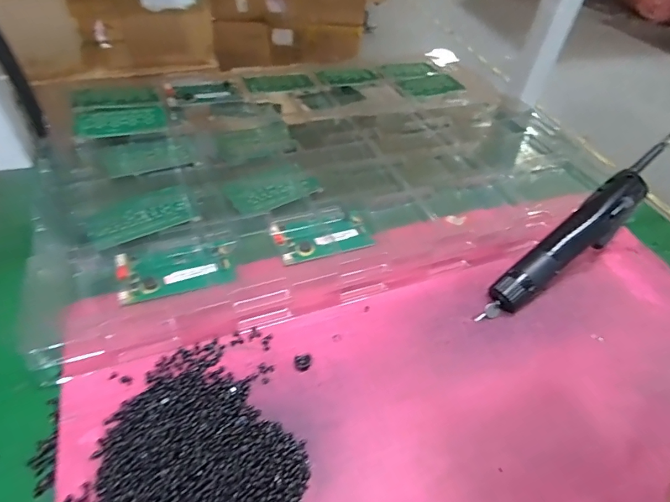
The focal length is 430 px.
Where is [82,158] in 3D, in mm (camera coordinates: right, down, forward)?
(-298, -109, 505)

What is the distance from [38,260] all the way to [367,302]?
302 millimetres

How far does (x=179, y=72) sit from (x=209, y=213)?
70.3cm

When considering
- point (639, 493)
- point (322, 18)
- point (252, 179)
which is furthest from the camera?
point (322, 18)

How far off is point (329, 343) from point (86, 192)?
1.113 ft

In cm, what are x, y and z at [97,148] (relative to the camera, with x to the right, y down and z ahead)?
(-28.7, -12.3, 51.6)

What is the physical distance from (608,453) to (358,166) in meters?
0.385

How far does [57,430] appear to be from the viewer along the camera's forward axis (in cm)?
31.8

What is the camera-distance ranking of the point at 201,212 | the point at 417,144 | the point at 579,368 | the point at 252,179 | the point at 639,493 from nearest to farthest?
1. the point at 639,493
2. the point at 579,368
3. the point at 201,212
4. the point at 252,179
5. the point at 417,144

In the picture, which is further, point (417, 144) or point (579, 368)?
point (417, 144)

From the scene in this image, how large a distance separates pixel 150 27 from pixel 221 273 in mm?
765

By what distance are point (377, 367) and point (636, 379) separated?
234 millimetres

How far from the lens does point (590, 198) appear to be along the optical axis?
452 millimetres

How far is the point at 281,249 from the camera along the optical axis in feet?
1.467

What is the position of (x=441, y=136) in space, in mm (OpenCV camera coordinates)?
(149, -160, 599)

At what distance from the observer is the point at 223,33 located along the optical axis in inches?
81.36

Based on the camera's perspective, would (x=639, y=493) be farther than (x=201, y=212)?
No

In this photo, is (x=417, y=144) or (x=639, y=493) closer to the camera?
(x=639, y=493)

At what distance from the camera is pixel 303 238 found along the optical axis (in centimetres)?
46.3

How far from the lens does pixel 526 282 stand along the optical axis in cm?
41.0

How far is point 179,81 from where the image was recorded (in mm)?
1014

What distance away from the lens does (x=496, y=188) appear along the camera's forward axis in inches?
20.43

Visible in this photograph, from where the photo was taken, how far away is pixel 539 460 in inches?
13.16
